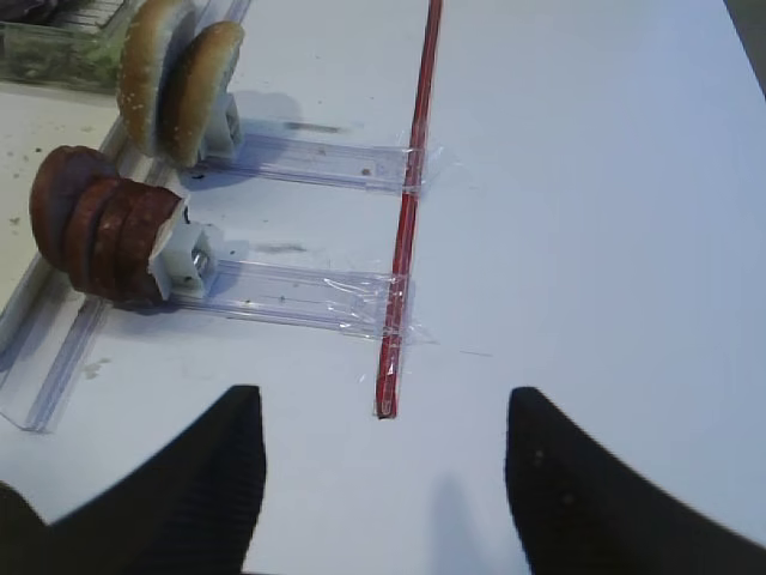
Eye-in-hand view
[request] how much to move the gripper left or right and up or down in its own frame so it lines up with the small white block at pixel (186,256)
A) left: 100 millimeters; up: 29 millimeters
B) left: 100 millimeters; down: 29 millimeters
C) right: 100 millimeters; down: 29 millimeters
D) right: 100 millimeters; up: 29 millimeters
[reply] B) left: 100 millimeters; down: 29 millimeters
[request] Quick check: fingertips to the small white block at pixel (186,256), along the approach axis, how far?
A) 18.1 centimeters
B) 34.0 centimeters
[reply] A) 18.1 centimeters
